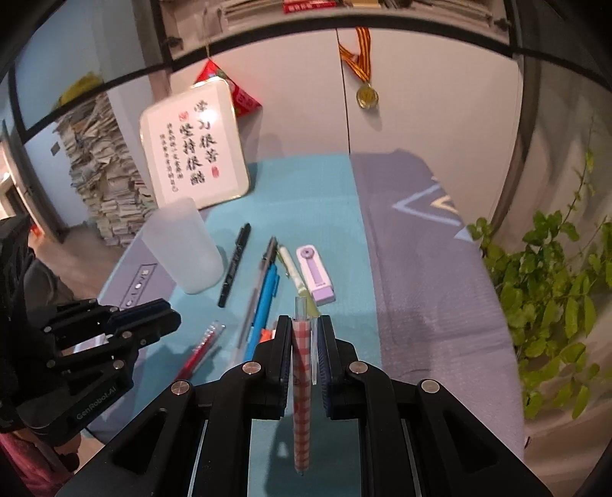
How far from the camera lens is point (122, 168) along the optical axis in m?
0.80

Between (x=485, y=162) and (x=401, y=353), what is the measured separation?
695 millimetres

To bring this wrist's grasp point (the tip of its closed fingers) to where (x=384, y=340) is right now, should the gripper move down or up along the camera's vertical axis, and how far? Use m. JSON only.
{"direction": "down", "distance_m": 0.037}

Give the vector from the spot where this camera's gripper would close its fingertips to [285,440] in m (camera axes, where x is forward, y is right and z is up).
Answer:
(0.022, -0.017, -0.110)

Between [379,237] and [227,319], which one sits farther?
[379,237]

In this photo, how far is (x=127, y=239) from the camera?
1216mm

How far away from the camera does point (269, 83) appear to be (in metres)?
0.50

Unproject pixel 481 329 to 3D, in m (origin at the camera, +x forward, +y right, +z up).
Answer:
(0.182, 0.180, -0.069)

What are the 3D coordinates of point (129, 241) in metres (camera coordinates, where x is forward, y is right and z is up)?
(1.234, -1.140, 0.131)

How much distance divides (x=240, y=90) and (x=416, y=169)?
47.7 cm

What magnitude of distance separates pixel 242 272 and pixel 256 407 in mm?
230

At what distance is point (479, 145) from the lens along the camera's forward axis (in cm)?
48.8

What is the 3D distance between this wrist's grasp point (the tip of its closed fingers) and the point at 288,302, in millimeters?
118

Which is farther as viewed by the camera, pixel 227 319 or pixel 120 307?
pixel 120 307

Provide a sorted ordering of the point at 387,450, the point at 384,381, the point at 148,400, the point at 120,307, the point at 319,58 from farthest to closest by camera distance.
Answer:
1. the point at 319,58
2. the point at 120,307
3. the point at 148,400
4. the point at 384,381
5. the point at 387,450

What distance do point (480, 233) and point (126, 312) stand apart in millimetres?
677

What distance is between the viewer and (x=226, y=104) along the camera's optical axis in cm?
33.9

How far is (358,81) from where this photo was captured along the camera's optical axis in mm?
461

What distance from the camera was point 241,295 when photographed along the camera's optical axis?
0.857 feet

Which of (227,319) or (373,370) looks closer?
(373,370)

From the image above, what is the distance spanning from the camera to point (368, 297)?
0.24 metres

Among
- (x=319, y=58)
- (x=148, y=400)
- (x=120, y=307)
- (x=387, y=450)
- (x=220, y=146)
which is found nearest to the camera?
(x=387, y=450)

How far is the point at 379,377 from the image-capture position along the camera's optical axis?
7.1 cm

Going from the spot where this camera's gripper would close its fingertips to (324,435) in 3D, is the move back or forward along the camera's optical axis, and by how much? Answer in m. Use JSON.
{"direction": "forward", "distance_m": 0.022}

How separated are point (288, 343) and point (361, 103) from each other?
61.2cm

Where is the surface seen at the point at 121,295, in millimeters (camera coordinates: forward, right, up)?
(288, -290, -54)

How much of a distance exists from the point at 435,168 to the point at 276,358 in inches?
28.40
